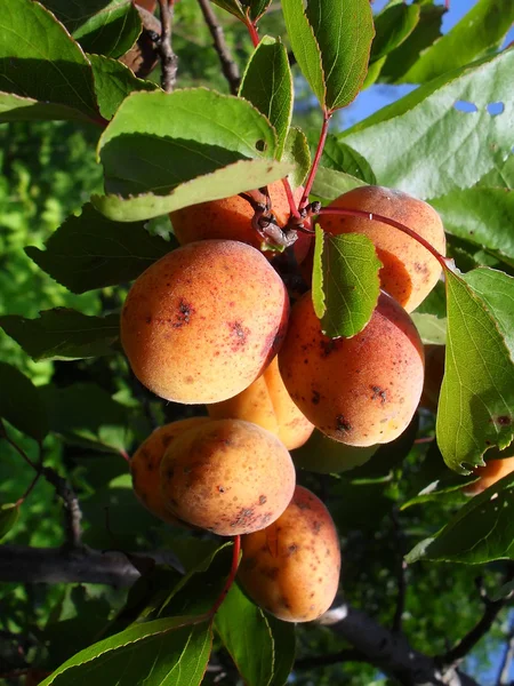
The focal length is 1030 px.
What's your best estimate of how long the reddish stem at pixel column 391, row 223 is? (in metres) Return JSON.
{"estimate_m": 0.039}
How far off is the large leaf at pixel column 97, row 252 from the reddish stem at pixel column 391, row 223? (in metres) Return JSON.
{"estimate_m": 0.096}
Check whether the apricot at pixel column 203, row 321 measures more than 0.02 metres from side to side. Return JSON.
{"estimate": true}
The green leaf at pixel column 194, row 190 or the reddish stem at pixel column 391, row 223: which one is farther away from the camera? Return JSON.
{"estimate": "reddish stem"}
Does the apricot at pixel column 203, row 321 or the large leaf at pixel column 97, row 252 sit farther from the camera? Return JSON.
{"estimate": "large leaf"}
